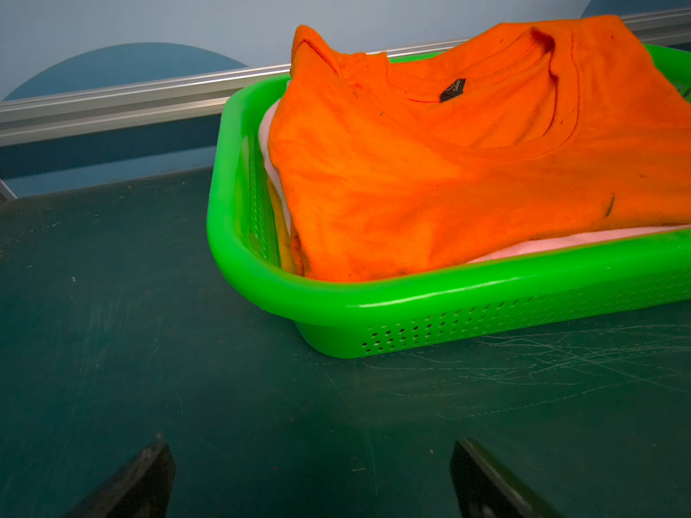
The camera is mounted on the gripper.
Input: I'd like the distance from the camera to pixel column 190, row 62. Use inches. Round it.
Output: Around 12 inches.
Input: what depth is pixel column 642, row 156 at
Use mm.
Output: Looks like 212 millimetres.
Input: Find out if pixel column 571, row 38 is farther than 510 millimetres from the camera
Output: no
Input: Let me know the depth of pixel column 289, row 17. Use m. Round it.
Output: I'd estimate 0.32 metres.
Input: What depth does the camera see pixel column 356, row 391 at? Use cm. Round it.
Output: It's roughly 17 centimetres from the lens.
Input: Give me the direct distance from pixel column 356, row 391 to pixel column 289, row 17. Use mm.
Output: The distance is about 366 millimetres.
